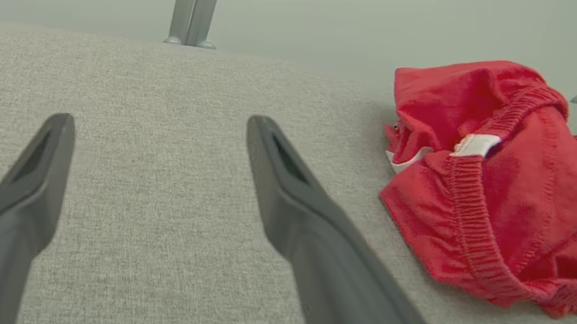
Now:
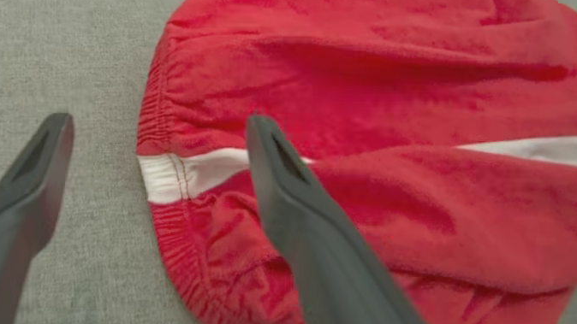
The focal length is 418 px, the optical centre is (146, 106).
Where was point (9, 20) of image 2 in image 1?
[109, 89]
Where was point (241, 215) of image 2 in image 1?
hidden
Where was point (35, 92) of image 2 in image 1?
[129, 141]
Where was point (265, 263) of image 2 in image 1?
hidden
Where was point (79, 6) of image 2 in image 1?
[159, 85]
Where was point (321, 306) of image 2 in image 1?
on the gripper
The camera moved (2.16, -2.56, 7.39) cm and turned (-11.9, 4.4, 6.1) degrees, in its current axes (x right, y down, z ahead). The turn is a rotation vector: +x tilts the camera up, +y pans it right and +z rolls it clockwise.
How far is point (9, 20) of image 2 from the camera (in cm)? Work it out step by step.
Match in image 1: (109, 89)
Lens distortion: small
With the camera's turn undone = (109, 89) rotated by (11.9, -4.4, -6.1) degrees = (68, 6)
Shift in x = 68 - 9 = 59 px
Pixels from centre = 68 - 146 = -78 px
Depth = (focal length * move right - pixels from centre * move ahead) / shift = (418 * 2.16 - (-78) * 7.39) / 59 = (902.88 - (-576.42)) / 59 = 1479.3 / 59 = 25.1 cm
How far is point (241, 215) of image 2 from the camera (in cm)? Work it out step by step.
Match in image 1: hidden, so can't triangulate
Estimated depth ≈ 13.9 cm
